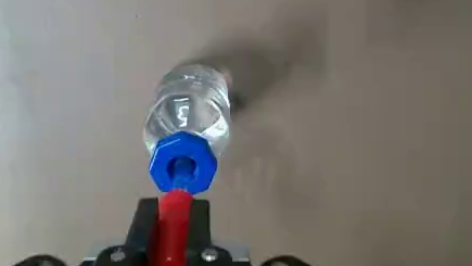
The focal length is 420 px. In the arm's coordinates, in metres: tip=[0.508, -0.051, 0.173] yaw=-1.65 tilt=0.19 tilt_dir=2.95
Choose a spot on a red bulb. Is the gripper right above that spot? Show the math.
Red bulb: at (173, 239)
Going straight down, the gripper lands at: (185, 138)
Gap right in the picture ~ 0.000 m
Gap up in the picture ~ 0.009 m (as if seen from straight overhead; perspective puts the point's pixel below the landing spot)
Picture right, in the arm's axes = (cos(yaw), sin(yaw)) = (cos(-1.65), sin(-1.65)) = (-0.079, -0.997)
Picture up, in the arm's axes = (-sin(yaw), cos(yaw)) = (0.997, -0.079)
Move = gap right * picture right + gap up * picture up = 0.000 * (-0.079, -0.997) + 0.009 * (0.997, -0.079) = (0.009, -0.001) m
Goal = tip + move = (0.508, -0.051) + (0.009, -0.001) = (0.517, -0.052) m
Distance to move = sqrt(0.009**2 + (-0.001)**2) = 0.009 m
Lined up (within 0.02 m)? 0.009 < 0.02, so yes
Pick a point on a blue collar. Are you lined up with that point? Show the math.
Blue collar: at (181, 162)
Going straight down, the gripper lands at: (185, 138)
Gap right in the picture ~ -0.003 m
Gap up in the picture ~ -0.015 m
Picture right, in the arm's axes = (cos(yaw), sin(yaw)) = (cos(-1.65), sin(-1.65)) = (-0.079, -0.997)
Picture up, in the arm's axes = (-sin(yaw), cos(yaw)) = (0.997, -0.079)
Move = gap right * picture right + gap up * picture up = -0.003 * (-0.079, -0.997) + (-0.015) * (0.997, -0.079) = (-0.015, 0.004) m
Goal = tip + move = (0.508, -0.051) + (-0.015, 0.004) = (0.493, -0.047) m
Distance to move = sqrt((-0.015)**2 + 0.004**2) = 0.016 m
Lined up (within 0.02 m)? 0.016 < 0.02, so yes
